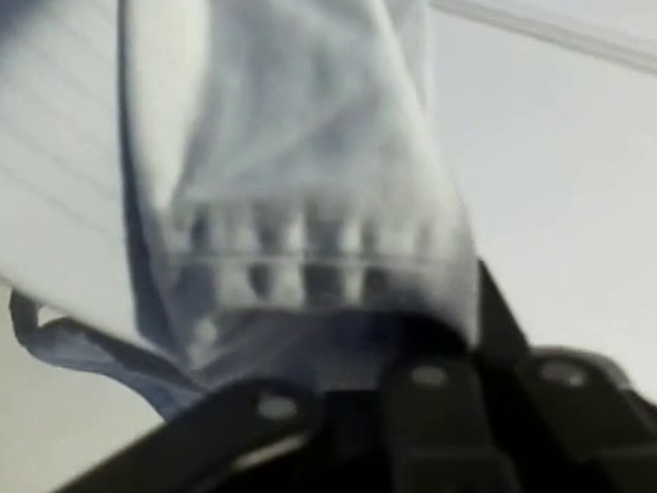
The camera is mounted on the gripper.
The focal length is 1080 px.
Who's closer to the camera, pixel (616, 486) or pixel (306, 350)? pixel (616, 486)
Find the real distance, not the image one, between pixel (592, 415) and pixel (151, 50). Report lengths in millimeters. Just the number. 82
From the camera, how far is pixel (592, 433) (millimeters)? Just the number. 120
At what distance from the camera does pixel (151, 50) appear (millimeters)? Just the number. 161
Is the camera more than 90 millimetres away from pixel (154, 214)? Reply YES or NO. YES.
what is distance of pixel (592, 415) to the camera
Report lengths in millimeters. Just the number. 125
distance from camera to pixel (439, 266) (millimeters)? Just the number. 151
